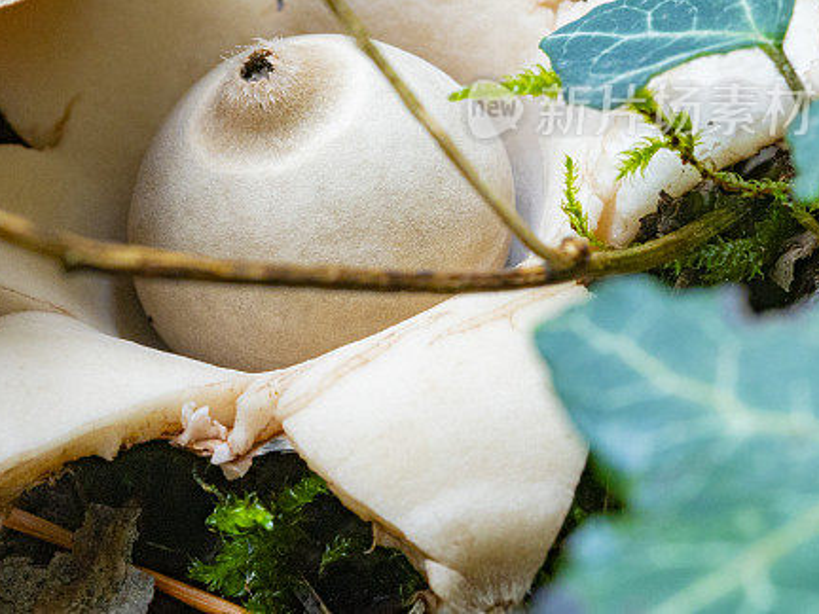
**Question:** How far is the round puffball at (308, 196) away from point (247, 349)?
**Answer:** ~0.5 inches

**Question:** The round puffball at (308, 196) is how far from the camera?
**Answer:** I'd estimate 5.6 inches.

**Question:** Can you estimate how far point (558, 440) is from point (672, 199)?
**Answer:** 1.0 inches or so.

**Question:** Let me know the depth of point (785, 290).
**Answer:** Around 5.6 inches.

